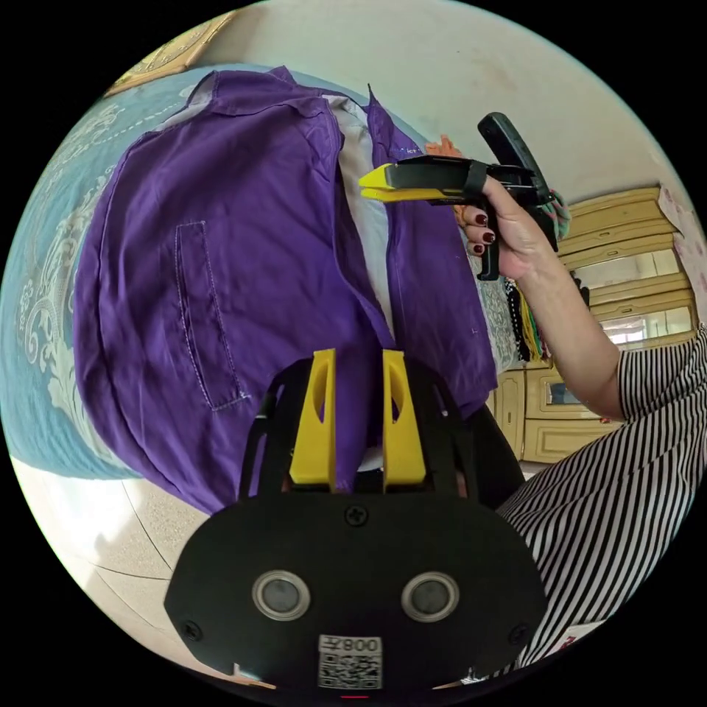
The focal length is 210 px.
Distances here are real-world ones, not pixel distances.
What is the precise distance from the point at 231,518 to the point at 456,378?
1.158 ft

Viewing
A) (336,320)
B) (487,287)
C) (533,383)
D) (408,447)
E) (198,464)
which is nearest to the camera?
(408,447)

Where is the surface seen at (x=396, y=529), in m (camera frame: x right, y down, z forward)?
(0.011, 0.045, 0.043)

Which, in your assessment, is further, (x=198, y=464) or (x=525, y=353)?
(x=525, y=353)

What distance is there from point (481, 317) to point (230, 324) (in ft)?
1.579

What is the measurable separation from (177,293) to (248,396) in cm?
11.2

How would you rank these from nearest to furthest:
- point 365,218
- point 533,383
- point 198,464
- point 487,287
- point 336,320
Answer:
point 198,464 < point 336,320 < point 365,218 < point 487,287 < point 533,383

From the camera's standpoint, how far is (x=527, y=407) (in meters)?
1.201

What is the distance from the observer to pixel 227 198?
0.517 ft

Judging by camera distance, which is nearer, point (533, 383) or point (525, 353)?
point (525, 353)

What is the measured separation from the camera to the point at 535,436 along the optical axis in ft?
3.750

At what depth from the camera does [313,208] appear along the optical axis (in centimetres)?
21.2

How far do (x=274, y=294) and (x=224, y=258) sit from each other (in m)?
0.063

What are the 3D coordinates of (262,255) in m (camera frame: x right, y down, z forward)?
(-0.094, -0.104, 0.179)

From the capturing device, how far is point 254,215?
175mm

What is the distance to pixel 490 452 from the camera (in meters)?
0.323

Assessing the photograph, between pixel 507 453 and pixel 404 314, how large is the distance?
349mm

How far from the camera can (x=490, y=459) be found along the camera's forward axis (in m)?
0.317

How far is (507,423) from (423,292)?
62.52 inches

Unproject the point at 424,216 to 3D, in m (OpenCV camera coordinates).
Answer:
(0.139, -0.293, 0.349)

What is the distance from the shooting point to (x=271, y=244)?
0.184 metres

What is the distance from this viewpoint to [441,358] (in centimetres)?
31.8

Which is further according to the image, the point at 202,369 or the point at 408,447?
the point at 202,369
